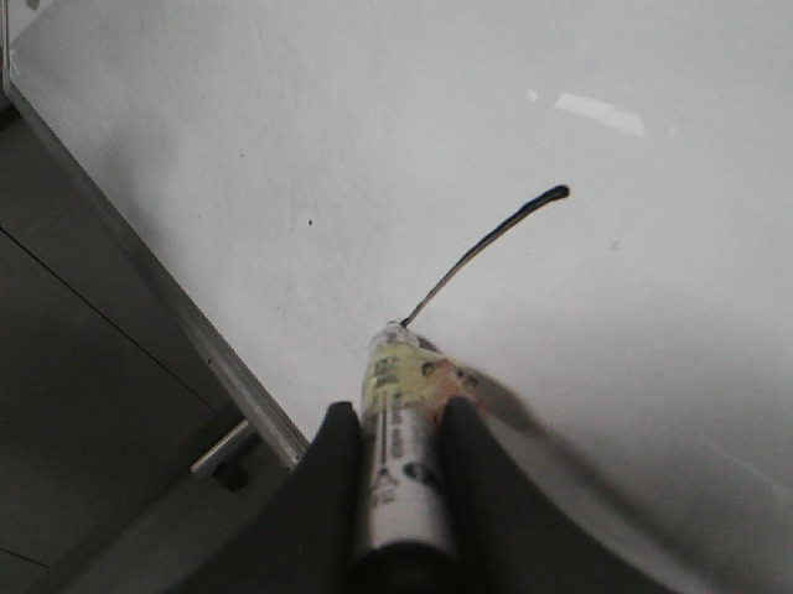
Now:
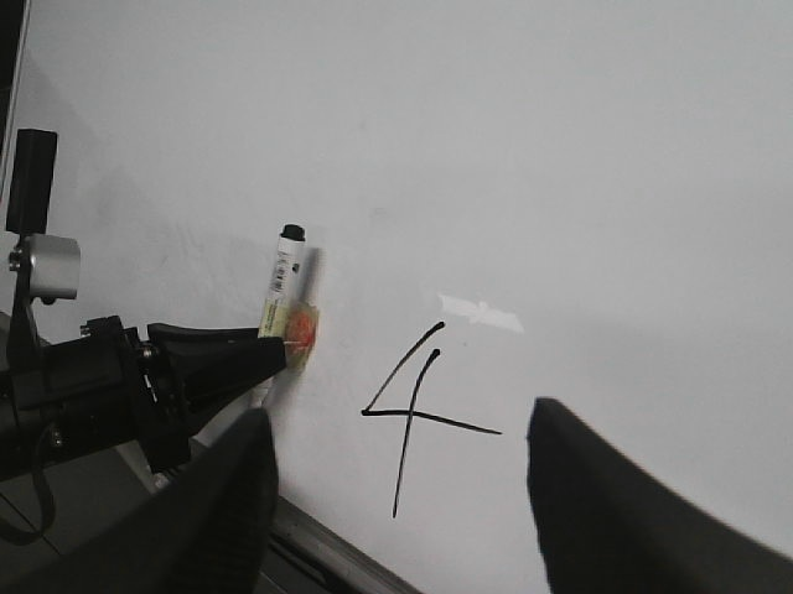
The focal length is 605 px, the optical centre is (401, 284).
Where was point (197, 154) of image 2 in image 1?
out of view
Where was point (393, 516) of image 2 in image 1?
hidden
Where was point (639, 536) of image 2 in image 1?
on the gripper
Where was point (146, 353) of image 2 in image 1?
moved
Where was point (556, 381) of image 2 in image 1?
out of view
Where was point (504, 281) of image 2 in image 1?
[752, 96]
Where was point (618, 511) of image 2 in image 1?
on the gripper
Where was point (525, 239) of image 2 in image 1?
out of view
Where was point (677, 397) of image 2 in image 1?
out of view
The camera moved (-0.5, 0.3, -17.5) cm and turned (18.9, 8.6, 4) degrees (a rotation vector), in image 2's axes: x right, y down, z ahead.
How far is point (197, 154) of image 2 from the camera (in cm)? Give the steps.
Same point in image 1: out of view, so can't triangulate
Estimated depth ~ 52.0 cm
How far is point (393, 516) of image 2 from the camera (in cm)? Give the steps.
Same point in image 1: hidden, so can't triangulate
Estimated depth ~ 34.0 cm
